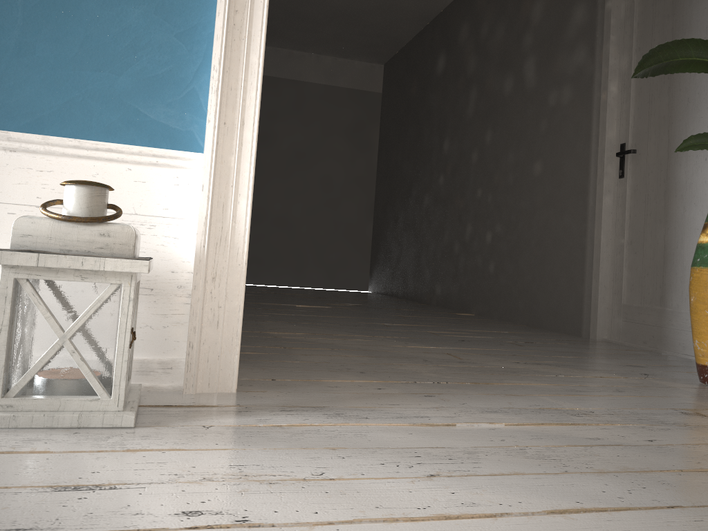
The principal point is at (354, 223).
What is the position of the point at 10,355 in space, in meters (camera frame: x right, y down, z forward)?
(-0.65, 0.25, 1.16)

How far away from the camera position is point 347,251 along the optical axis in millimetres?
7879

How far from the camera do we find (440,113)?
6105 mm

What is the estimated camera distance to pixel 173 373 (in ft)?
4.97

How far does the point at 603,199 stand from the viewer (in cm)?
367

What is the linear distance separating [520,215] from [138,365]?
3474mm

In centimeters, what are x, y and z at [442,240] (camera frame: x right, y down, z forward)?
(83, 16, 579)

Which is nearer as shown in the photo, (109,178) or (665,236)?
(109,178)

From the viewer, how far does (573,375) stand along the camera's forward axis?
219 centimetres

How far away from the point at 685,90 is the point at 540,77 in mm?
1269

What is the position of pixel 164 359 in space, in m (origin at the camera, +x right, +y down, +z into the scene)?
(-0.47, 0.34, 1.51)

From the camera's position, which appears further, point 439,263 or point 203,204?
point 439,263

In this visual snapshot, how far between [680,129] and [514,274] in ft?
5.29

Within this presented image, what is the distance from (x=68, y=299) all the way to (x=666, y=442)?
131 centimetres

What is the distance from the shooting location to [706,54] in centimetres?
176

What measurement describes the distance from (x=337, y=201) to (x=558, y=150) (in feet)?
13.5

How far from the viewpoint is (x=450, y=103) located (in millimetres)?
5878

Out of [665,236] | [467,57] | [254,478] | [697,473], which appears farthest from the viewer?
[467,57]

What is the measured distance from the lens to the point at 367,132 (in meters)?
8.02

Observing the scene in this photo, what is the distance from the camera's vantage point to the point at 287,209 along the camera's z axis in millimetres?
7690

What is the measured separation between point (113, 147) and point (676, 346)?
288cm

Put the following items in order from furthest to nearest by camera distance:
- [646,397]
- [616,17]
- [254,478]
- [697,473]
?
[616,17] > [646,397] > [697,473] > [254,478]

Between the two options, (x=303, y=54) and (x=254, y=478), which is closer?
(x=254, y=478)
